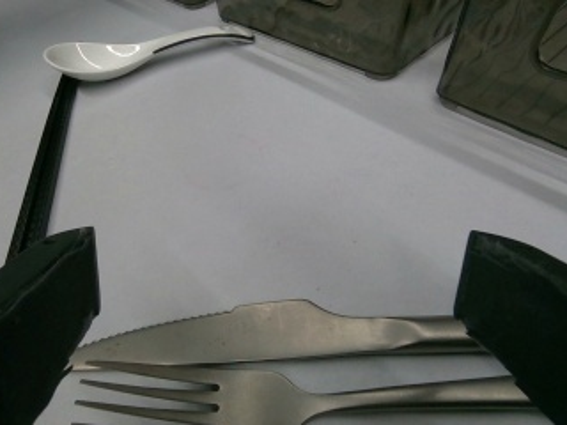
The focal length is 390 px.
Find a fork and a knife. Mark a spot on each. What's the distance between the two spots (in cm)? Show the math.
Fork: at (254, 397), depth ≈ 11.6 cm
Knife: at (280, 330), depth ≈ 12.9 cm
Offset across the image ≈ 1.9 cm
Depth offset = 12.9 - 11.6 = 1.3 cm
Total distance = √(offset across the image² + depth offset²) = √(1.9² + 1.3²) = 2.3 cm
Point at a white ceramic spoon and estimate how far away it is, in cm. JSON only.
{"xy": [89, 61], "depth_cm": 25.0}
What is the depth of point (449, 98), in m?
0.189
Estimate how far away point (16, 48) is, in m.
0.310
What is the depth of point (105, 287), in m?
0.150
